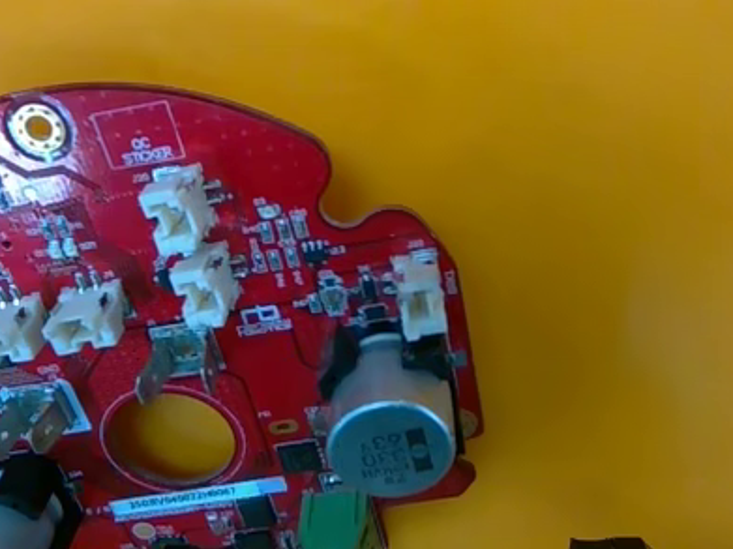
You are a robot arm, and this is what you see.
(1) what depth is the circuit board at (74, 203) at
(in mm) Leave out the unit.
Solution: 93
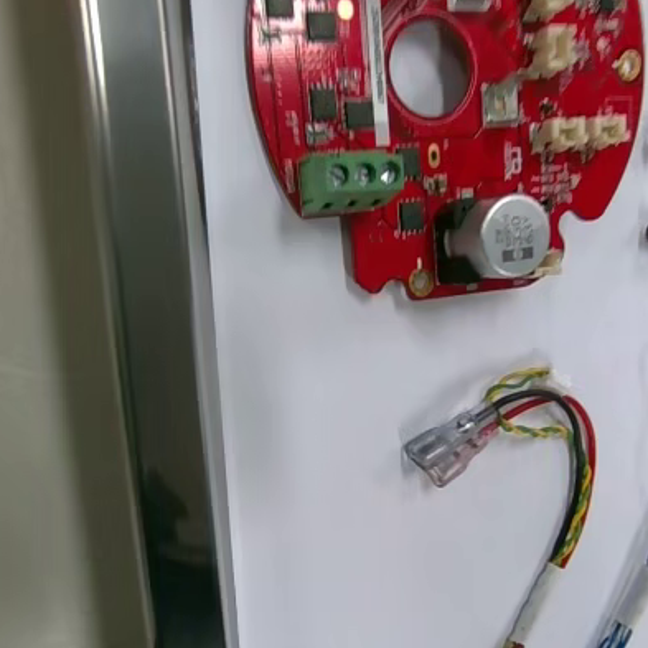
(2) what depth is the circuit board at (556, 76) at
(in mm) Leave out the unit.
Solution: 137
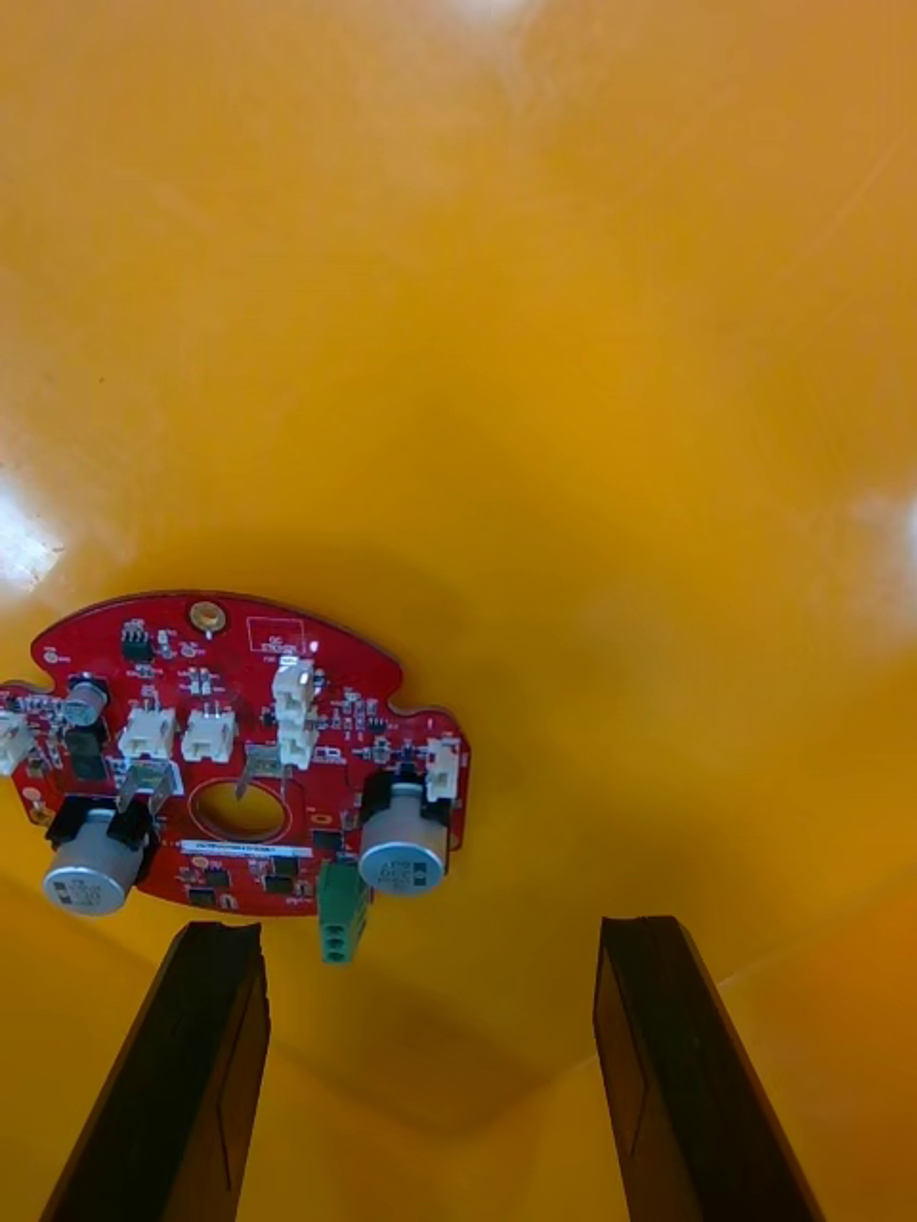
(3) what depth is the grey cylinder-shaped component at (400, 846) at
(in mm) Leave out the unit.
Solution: 132
